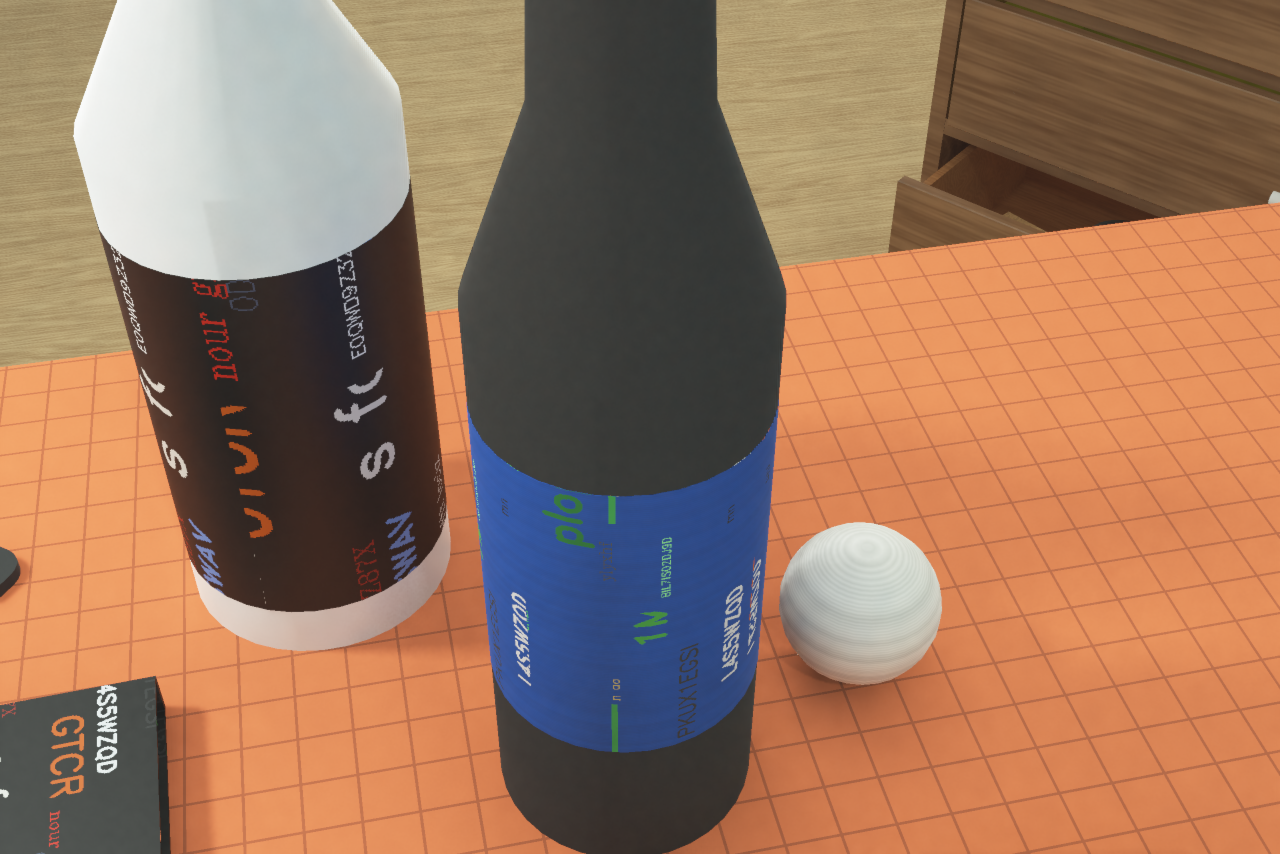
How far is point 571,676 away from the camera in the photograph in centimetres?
31.4

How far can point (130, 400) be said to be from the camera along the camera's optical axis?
0.472 m

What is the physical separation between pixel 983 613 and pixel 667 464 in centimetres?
16.6

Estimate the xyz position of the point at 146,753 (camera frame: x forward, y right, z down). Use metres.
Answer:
(0.360, -0.114, 0.075)

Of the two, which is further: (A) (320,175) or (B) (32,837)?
(B) (32,837)

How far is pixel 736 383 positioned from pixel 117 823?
7.10 inches

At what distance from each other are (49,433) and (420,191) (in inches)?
58.90

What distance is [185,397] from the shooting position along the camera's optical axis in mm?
347

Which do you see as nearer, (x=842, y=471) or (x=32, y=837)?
(x=32, y=837)

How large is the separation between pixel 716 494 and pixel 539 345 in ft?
0.152

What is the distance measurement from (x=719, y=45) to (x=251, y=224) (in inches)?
77.42

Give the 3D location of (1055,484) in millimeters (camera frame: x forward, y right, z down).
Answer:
(446, 119, 16)

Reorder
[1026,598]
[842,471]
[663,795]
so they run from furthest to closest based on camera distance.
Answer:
1. [842,471]
2. [1026,598]
3. [663,795]

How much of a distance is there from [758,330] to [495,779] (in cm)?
15.2

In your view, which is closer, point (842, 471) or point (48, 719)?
point (48, 719)

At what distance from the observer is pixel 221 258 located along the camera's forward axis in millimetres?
318

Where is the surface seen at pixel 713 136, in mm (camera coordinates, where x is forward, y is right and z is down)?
(255, 12, -47)

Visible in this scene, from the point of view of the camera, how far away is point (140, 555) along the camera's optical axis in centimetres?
42.4

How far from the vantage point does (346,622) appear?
395 mm

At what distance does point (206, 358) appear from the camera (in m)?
0.336

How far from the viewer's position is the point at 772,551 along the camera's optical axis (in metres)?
0.426

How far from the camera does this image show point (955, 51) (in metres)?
1.411

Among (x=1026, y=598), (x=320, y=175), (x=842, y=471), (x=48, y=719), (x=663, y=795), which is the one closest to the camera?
(x=320, y=175)
